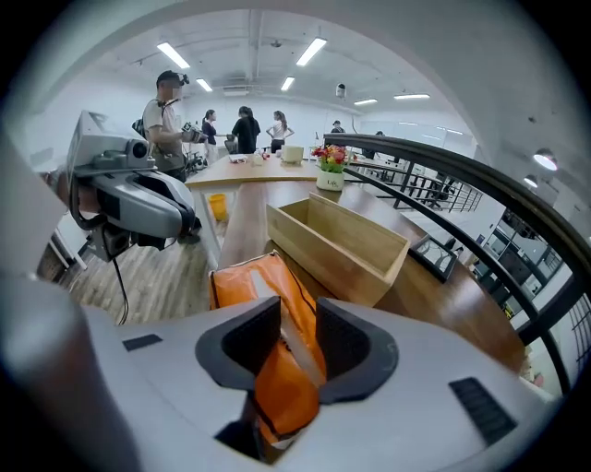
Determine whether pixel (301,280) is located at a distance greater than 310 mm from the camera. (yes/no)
no
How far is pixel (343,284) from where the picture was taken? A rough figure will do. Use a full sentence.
Looking through the camera, pixel (343,284) is about 18 cm away.
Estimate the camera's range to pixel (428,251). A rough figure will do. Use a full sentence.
From the lens, pixel (428,251) is about 26 cm away.
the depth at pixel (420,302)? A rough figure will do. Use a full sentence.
In this image, the depth of pixel (420,302) is roughly 18 cm.
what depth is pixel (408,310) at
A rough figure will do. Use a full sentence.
The z-distance from the camera to pixel (408,310) is 17 cm.
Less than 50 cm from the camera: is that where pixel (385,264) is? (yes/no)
yes
